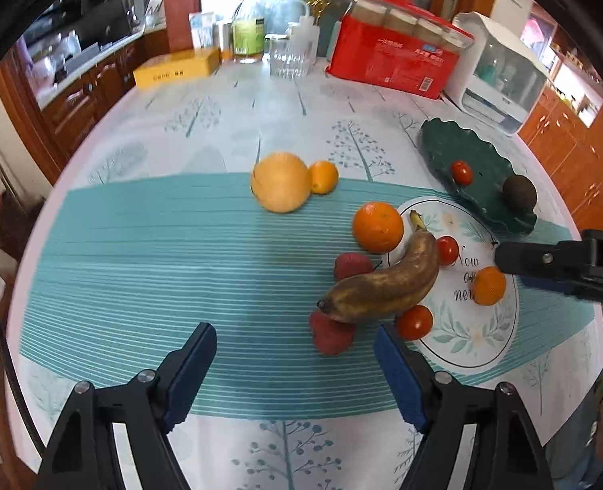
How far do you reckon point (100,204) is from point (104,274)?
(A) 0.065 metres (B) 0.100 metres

B

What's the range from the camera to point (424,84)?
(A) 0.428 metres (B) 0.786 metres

A

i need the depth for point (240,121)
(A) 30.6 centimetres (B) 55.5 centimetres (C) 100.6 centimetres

A

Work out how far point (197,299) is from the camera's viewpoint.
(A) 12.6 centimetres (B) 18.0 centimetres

B

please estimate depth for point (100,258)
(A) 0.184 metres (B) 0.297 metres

A

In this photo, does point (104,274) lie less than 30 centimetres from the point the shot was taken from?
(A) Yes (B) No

A

